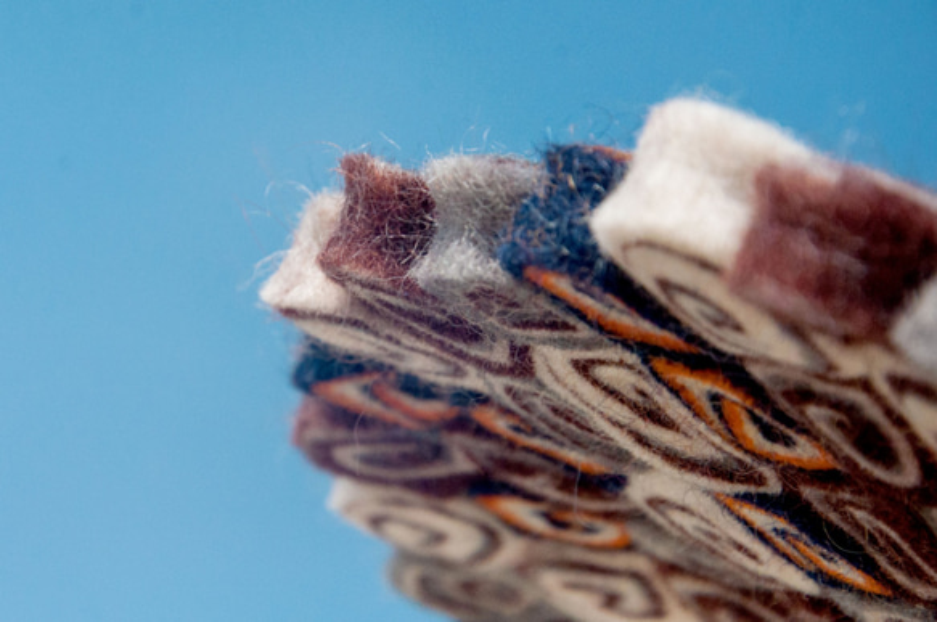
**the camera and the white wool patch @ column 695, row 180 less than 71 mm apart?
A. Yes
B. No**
B.

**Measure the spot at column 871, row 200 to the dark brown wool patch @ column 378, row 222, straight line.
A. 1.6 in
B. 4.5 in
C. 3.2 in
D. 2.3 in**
D.

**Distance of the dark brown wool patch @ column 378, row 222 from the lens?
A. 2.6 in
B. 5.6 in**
B.

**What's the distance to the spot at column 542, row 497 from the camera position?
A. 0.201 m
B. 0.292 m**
A.

